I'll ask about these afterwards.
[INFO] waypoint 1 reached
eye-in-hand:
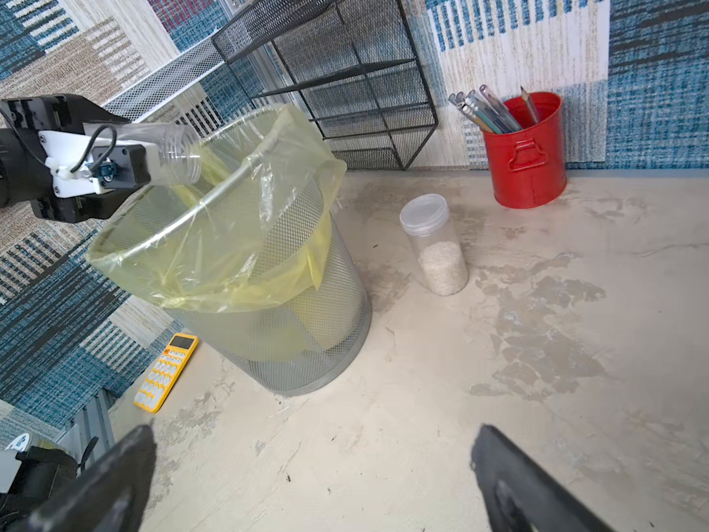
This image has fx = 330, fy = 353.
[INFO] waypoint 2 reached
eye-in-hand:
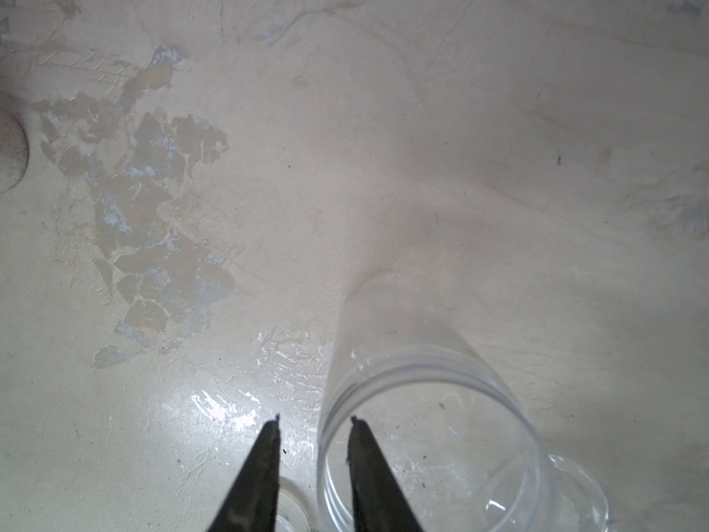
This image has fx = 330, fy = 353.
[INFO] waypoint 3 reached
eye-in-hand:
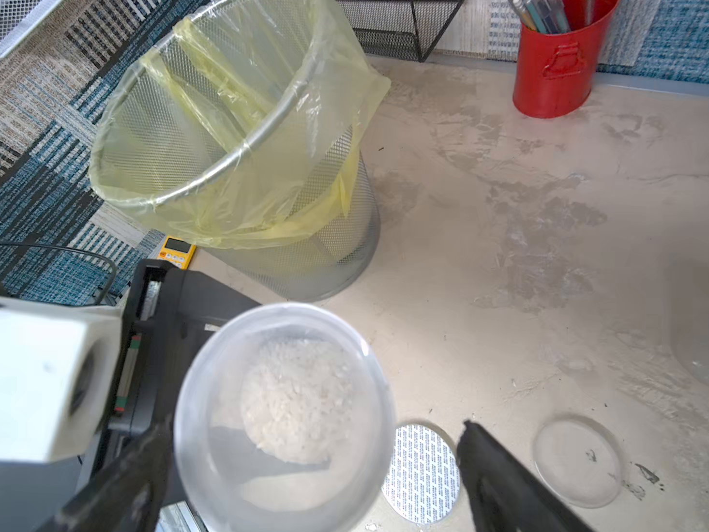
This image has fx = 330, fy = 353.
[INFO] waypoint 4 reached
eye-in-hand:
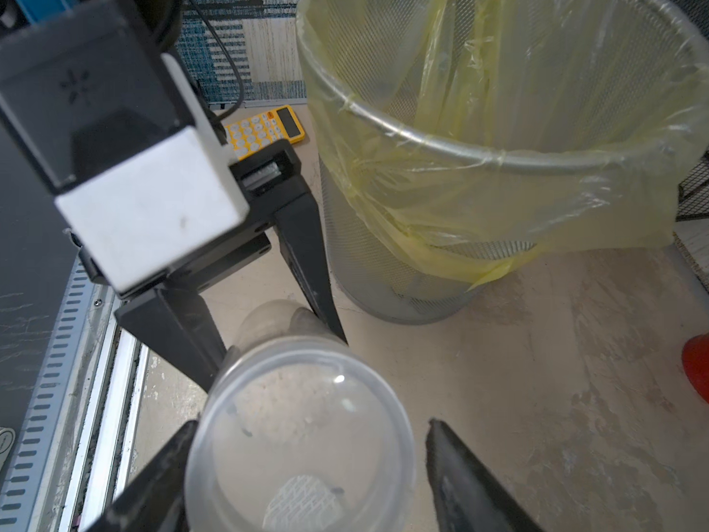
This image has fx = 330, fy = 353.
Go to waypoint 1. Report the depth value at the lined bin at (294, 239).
Roughly 0.313 meters from the viewpoint.
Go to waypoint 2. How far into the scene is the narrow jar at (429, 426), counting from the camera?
I'd say 0.214 meters.
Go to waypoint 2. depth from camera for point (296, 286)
The depth is 0.205 meters.
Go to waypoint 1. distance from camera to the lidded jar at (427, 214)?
It's roughly 0.392 meters from the lens.
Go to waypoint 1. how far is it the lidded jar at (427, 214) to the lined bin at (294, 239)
About 0.166 meters, straight-line.
